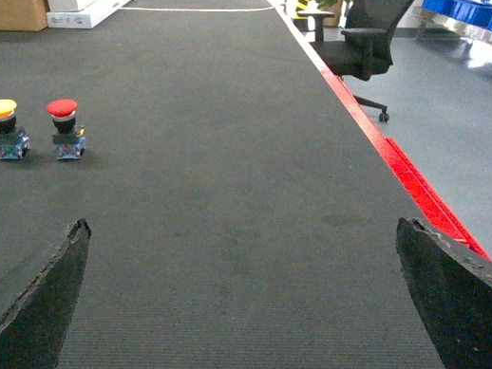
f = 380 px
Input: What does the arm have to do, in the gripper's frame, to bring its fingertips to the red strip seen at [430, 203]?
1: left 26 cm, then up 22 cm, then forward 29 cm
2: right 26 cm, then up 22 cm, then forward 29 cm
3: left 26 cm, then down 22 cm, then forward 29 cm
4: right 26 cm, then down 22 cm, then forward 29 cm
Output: 4
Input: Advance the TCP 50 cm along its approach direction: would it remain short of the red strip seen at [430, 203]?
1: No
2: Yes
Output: 1
